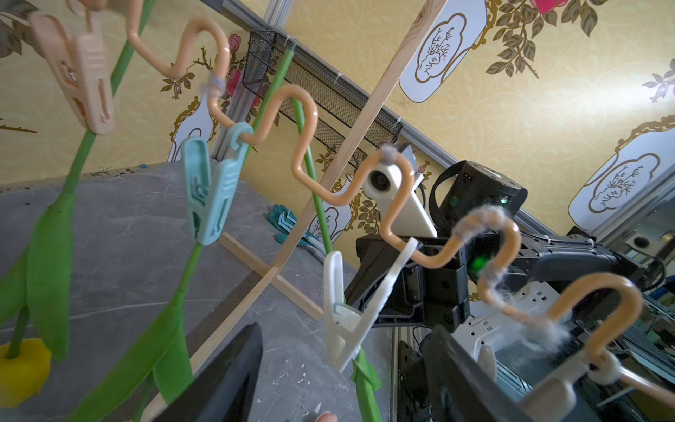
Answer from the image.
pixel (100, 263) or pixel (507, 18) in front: pixel (100, 263)
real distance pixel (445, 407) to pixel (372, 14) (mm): 762
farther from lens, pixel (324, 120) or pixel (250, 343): pixel (324, 120)
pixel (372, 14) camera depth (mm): 622
